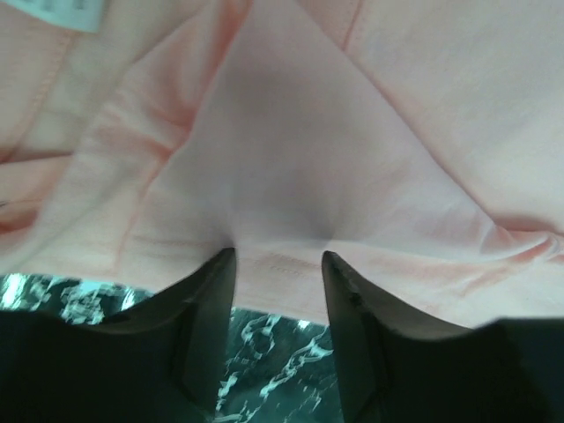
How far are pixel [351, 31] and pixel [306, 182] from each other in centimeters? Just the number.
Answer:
5.6
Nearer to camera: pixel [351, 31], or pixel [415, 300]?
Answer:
pixel [351, 31]
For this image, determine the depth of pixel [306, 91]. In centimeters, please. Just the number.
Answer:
11.6
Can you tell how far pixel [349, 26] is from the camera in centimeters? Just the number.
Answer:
10.6
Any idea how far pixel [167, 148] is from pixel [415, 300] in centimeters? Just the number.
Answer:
15.9
